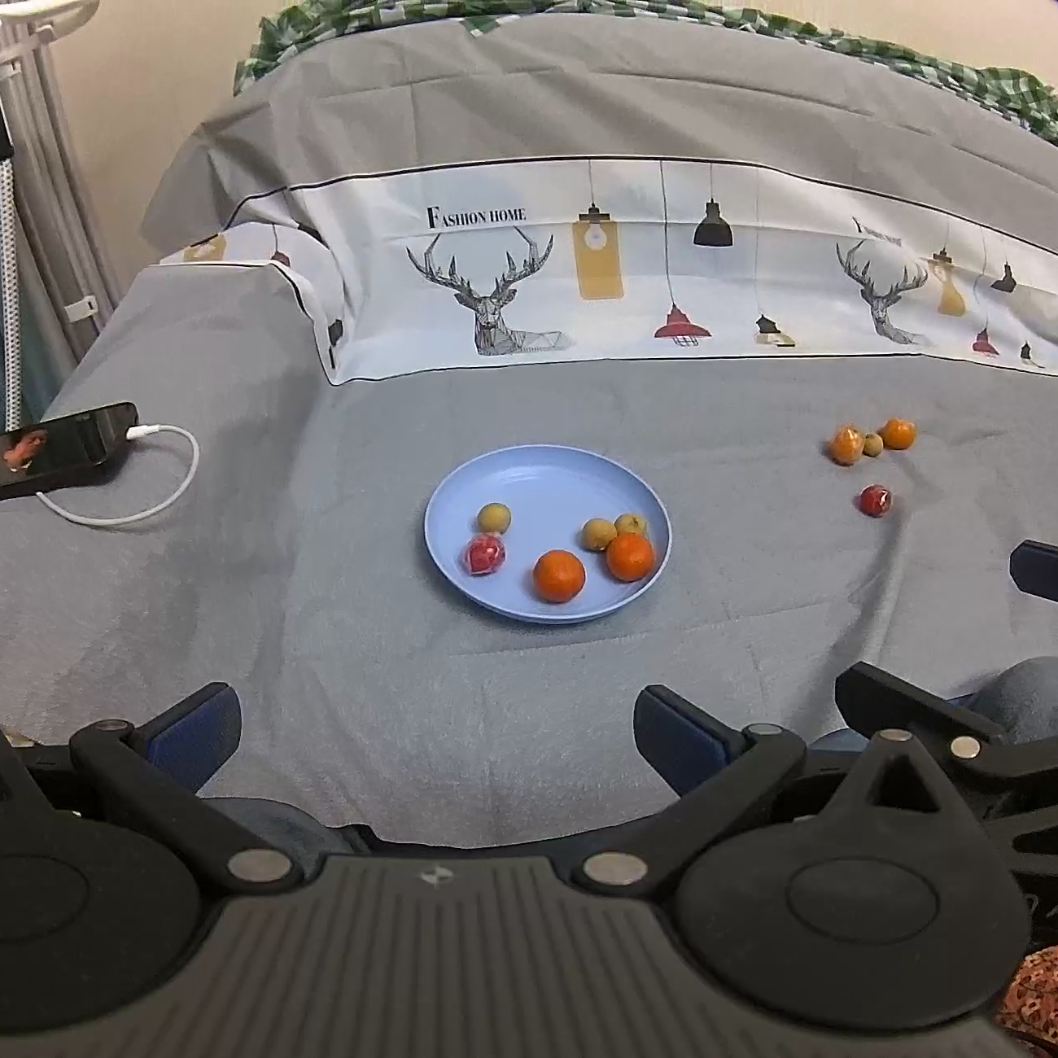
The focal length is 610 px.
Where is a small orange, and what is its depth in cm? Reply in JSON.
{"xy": [561, 574], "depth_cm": 44.0}
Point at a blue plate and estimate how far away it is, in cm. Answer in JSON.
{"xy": [551, 487], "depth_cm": 54.2}
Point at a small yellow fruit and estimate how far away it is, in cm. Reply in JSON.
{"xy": [596, 534], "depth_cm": 48.3}
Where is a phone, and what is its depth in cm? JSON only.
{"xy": [76, 449], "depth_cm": 35.0}
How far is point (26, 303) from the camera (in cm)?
74.5
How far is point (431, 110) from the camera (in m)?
0.644
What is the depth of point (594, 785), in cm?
35.8
